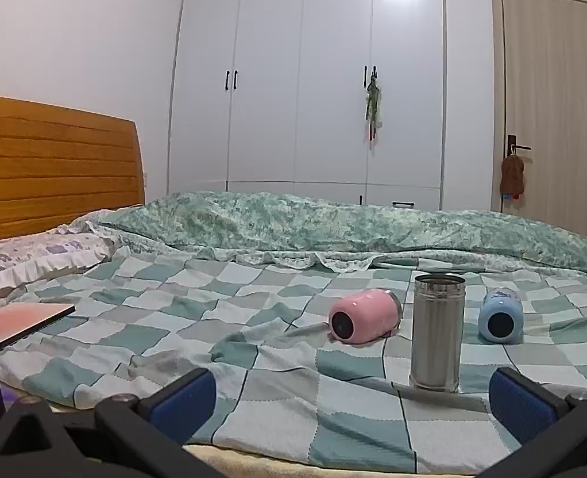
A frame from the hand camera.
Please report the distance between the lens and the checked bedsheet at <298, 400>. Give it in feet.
In this image, the depth of the checked bedsheet at <298, 400> is roughly 1.5 feet.
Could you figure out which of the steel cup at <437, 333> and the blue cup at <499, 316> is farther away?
Between the steel cup at <437, 333> and the blue cup at <499, 316>, the more distant from the lens is the blue cup.
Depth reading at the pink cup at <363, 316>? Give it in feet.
From the lens, the pink cup at <363, 316> is about 2.1 feet away.
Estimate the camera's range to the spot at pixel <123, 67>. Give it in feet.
The distance between the lens and the spot at pixel <123, 67> is 7.0 feet.
